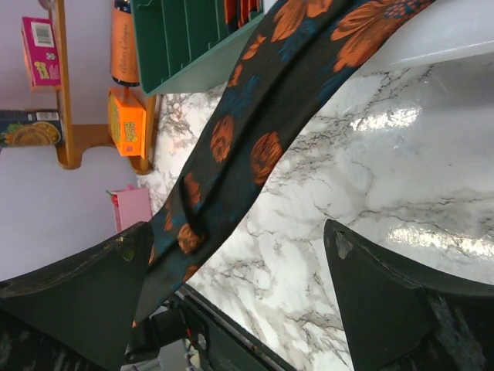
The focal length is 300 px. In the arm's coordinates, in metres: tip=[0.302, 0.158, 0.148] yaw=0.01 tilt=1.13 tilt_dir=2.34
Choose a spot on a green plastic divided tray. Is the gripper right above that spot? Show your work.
Green plastic divided tray: pixel (172, 48)
Spot straight below the gripper: (391, 195)
Error right in the picture: about -0.233 m
Error up in the picture: about 0.147 m
Picture right, in the arm's axes = (cos(yaw), sin(yaw)) = (cos(0.01), sin(0.01)) = (1.000, 0.010)
Picture up, in the arm's axes = (-sin(yaw), cos(yaw)) = (-0.010, 1.000)
Move = error right * picture right + error up * picture up = -0.233 * (1.000, 0.010) + 0.147 * (-0.010, 1.000) = (-0.234, 0.145) m
Target = tip + move = (0.302, 0.158) + (-0.234, 0.145) = (0.068, 0.303) m
Distance to move = sqrt((-0.234)^2 + 0.145^2) = 0.275 m
Lined up (within 0.02 m)? 0.275 >= 0.02, so no
